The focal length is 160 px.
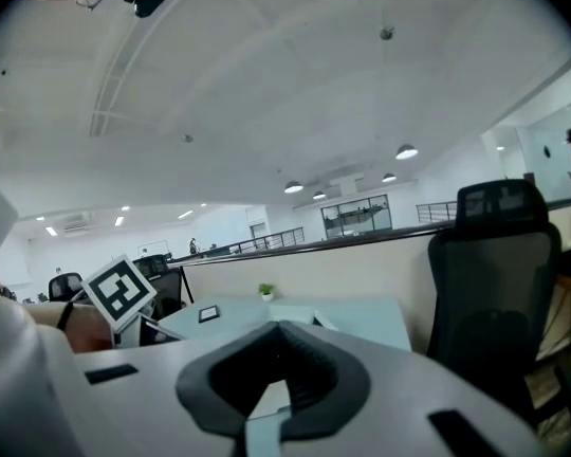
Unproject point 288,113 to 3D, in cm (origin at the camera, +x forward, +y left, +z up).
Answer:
(306.4, -6.8, 246.2)

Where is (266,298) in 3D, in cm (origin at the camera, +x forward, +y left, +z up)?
(80.4, 9.9, -37.7)

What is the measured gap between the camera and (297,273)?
792mm

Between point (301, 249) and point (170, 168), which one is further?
point (170, 168)

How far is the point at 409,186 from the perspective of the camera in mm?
5865

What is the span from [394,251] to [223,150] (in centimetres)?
442.8

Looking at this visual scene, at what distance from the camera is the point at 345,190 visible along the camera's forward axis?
613.4cm

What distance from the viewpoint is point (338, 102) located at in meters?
2.864

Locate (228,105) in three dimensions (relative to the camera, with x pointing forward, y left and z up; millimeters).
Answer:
(2485, 1016, 2290)

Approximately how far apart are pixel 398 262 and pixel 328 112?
3806mm

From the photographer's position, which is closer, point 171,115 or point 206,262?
point 206,262

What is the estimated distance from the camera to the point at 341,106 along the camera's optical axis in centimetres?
299.2

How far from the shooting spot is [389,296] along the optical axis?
60.5cm

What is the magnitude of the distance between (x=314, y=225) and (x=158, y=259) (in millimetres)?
7203

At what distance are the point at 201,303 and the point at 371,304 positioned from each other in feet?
3.420

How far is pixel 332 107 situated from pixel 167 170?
3.759 m

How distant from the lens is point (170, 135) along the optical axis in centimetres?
267.2

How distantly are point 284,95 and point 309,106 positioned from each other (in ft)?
2.036

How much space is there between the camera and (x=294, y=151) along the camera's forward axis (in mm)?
4598

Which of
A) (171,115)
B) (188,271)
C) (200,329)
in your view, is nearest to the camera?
(200,329)

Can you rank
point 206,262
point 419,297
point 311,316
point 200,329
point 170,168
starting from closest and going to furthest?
point 311,316 → point 419,297 → point 200,329 → point 206,262 → point 170,168

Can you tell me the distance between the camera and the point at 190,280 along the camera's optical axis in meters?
1.267

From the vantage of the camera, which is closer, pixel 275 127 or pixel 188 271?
pixel 188 271
